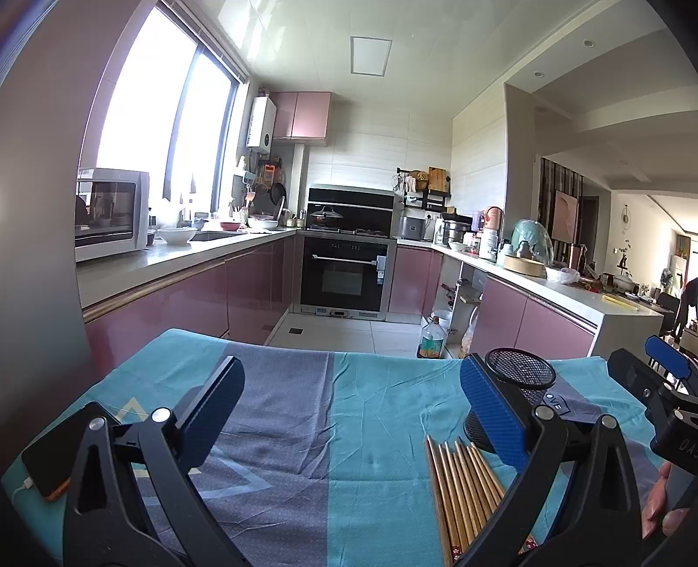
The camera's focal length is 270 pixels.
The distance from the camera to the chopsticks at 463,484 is 0.19 m.
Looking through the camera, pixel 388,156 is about 2.76 m away.
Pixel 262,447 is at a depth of 0.22 m.
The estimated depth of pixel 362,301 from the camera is 2.60 m.
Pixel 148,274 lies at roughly 0.53 m from the camera.
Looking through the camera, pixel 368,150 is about 2.74 m away.
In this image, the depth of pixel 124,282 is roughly 0.44 m.
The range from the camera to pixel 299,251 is 2.48 m.
